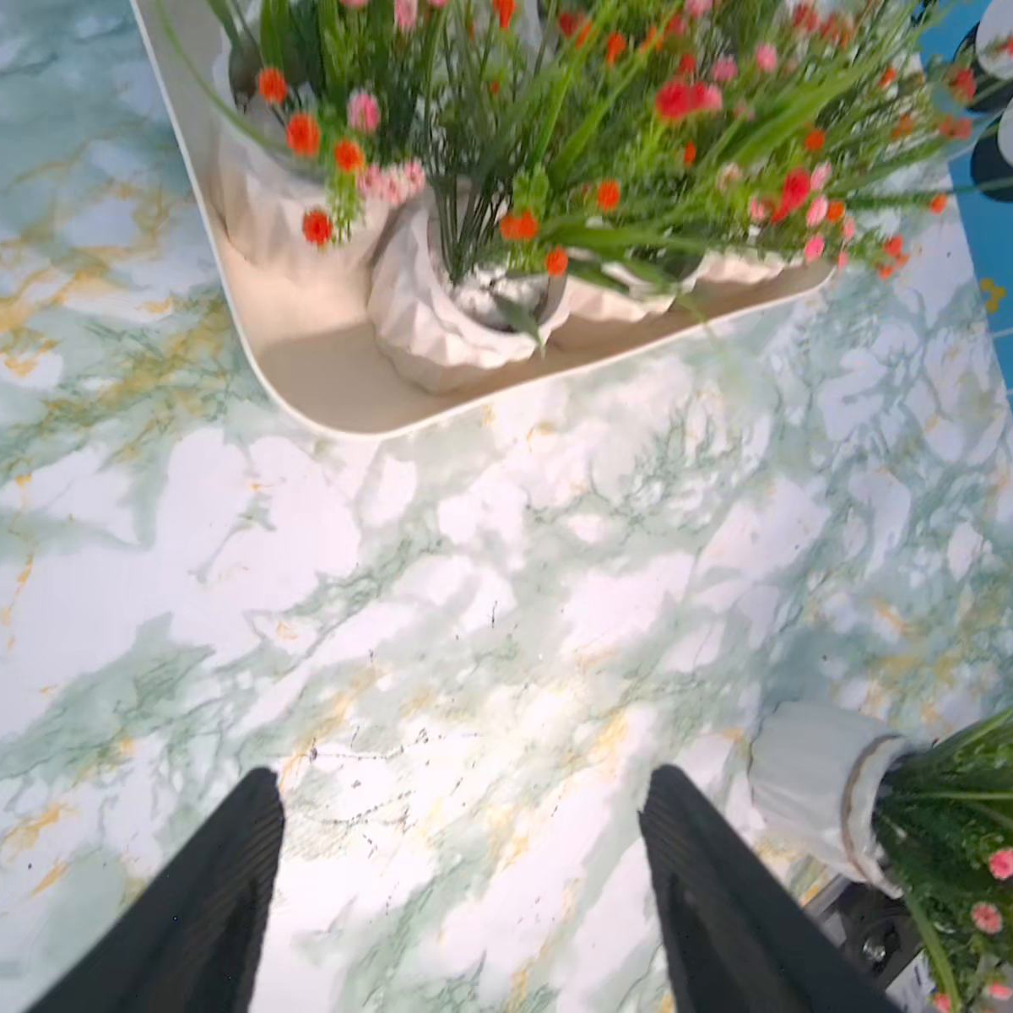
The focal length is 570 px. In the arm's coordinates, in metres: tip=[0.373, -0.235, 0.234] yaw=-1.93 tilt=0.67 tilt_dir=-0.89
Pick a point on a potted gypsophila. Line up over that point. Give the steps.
Potted gypsophila: at (322, 65)
Spot straight below the gripper: (295, 621)
Error right in the image ≈ -0.010 m (measured in the arm's xy plane; from this camera angle, the point appears right of the landing spot)
Error up in the image ≈ 0.189 m
Image right, in the arm's axes = (cos(yaw), sin(yaw)) = (cos(-1.93), sin(-1.93)) = (-0.352, -0.936)
Image up, in the arm's axes = (-sin(yaw), cos(yaw)) = (0.936, -0.352)
Move = error right · image right + error up · image up = -0.010 · (-0.352, -0.936) + 0.189 · (0.936, -0.352) = (0.180, -0.057) m
Target = tip + move = (0.373, -0.235) + (0.180, -0.057) = (0.553, -0.292) m
Distance to move = √(0.180² + (-0.057)²) = 0.189 m
Lined up before moving (within 0.02 m)? 0.189 ≥ 0.02, so no
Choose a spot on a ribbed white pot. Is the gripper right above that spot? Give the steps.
Ribbed white pot: at (823, 754)
Spot straight below the gripper: (295, 621)
Error right in the image ≈ 0.328 m
Error up in the image ≈ -0.092 m
Image right, in the arm's axes = (cos(yaw), sin(yaw)) = (cos(-1.93), sin(-1.93)) = (-0.352, -0.936)
Image up, in the arm's axes = (-sin(yaw), cos(yaw)) = (0.936, -0.352)
Move = error right · image right + error up · image up = 0.328 · (-0.352, -0.936) + (-0.092) · (0.936, -0.352) = (-0.202, -0.275) m
Target = tip + move = (0.373, -0.235) + (-0.202, -0.275) = (0.171, -0.510) m
Distance to move = √((-0.202)² + (-0.275)²) = 0.341 m
Lined up (within 0.02 m)? 0.341 ≥ 0.02, so no
